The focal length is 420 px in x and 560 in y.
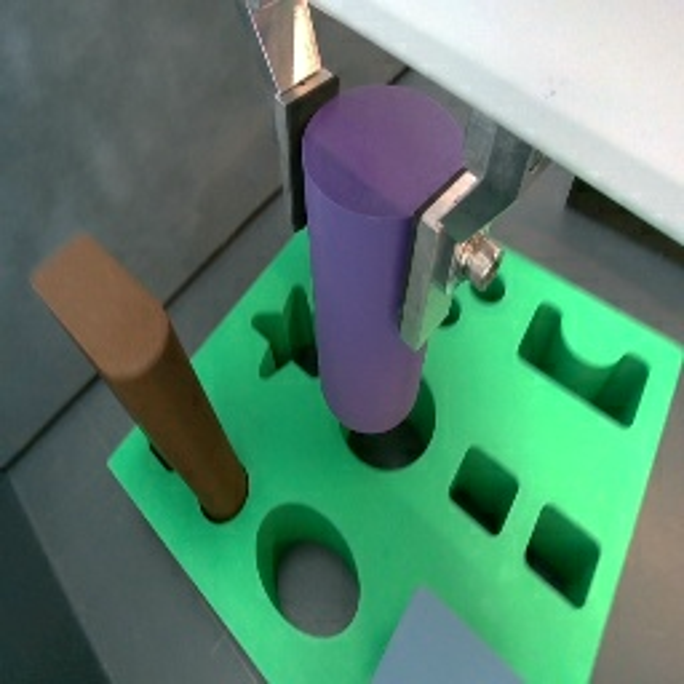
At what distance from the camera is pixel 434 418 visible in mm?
233

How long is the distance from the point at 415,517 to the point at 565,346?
118 millimetres

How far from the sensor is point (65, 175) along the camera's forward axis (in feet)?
0.998

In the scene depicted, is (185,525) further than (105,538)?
No

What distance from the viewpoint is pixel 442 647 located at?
0.134 metres

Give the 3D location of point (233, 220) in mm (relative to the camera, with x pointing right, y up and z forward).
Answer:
(-88, 82, 367)

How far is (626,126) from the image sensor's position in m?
0.061

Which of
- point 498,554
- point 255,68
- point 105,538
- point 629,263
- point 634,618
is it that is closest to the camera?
point 498,554

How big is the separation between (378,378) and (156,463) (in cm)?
13.4

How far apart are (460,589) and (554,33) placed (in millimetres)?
172

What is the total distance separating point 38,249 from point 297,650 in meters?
0.272

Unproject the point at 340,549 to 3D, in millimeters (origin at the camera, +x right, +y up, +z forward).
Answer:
(4, -81, 220)

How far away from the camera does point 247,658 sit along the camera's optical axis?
22.6cm

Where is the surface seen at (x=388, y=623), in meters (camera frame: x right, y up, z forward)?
(0.024, -0.092, 0.183)

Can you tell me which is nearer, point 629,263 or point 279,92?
point 279,92

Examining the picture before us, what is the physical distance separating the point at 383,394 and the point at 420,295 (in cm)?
5.3

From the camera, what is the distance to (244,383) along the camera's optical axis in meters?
0.246

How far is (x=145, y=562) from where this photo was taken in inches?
10.02

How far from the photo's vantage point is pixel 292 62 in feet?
0.445

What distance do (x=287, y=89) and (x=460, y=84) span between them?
0.250ft

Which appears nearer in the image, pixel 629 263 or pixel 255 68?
pixel 629 263

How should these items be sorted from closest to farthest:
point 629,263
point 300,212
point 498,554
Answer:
1. point 300,212
2. point 498,554
3. point 629,263

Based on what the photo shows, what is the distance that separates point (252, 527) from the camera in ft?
0.681
